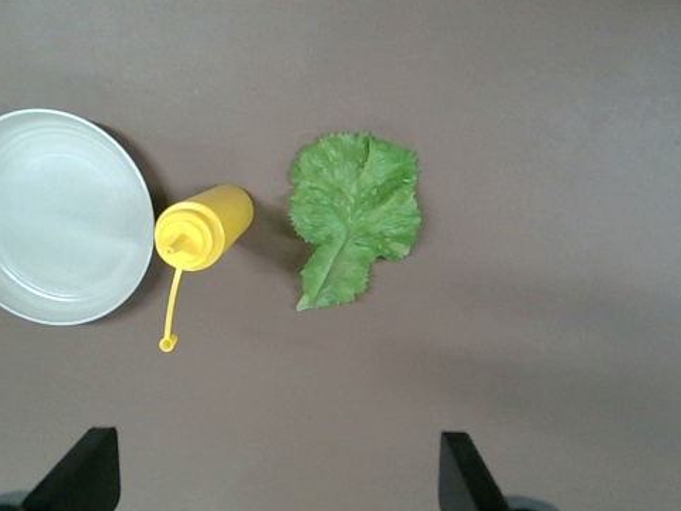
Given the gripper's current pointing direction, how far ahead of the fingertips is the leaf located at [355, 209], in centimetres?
32.5 cm.
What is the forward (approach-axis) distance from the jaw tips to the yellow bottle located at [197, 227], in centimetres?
20.0 cm.
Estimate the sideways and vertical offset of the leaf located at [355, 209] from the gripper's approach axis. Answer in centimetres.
Right: 4.5 cm; up: 5.2 cm.
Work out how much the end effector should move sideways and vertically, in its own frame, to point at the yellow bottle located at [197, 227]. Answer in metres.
Left: 0.066 m; up: 0.047 m.
